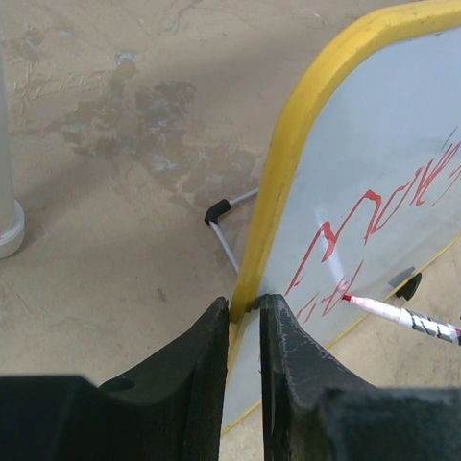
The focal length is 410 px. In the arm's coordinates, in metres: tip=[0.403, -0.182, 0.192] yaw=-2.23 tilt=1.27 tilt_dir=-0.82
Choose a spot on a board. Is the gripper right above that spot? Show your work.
Board: at (429, 98)
Going straight down, the gripper lands at: (251, 301)
Error right in the image ≈ 0.029 m
Error up in the image ≈ 0.054 m
Image right, in the arm's axes = (cos(yaw), sin(yaw)) = (cos(-2.23), sin(-2.23)) = (-0.612, -0.790)
Image up, in the arm's axes = (-sin(yaw), cos(yaw)) = (0.790, -0.612)
Move = error right · image right + error up · image up = 0.029 · (-0.612, -0.790) + 0.054 · (0.790, -0.612) = (0.025, -0.056) m
New position = tip + move = (0.403, -0.182) + (0.025, -0.056) = (0.428, -0.238) m
Length of the move = √(0.025² + (-0.056)²) = 0.061 m
Lined up (within 0.02 m)? 0.061 ≥ 0.02, so no
